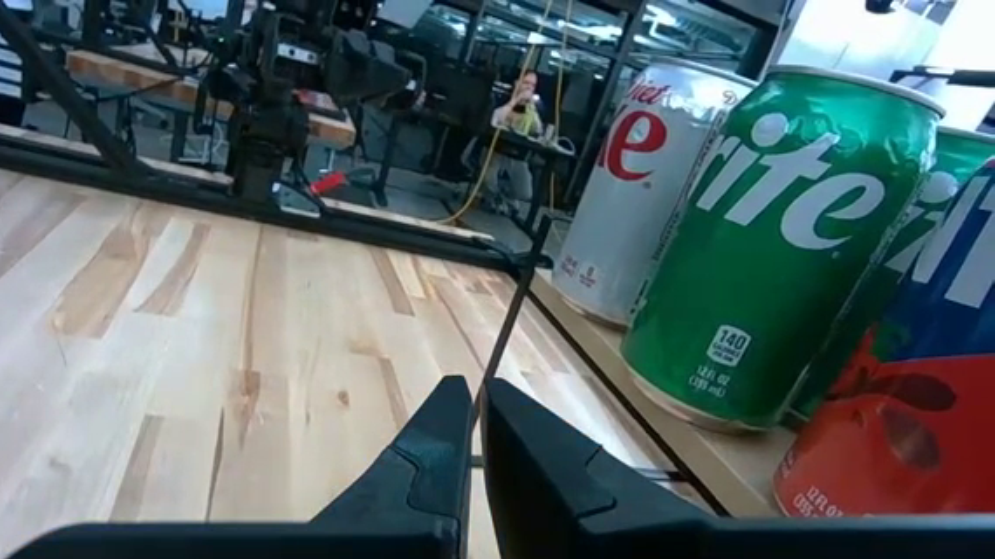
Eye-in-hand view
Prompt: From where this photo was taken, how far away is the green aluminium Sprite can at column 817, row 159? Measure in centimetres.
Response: 17.6 centimetres

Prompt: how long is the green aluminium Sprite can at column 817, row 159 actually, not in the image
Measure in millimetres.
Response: 124 millimetres

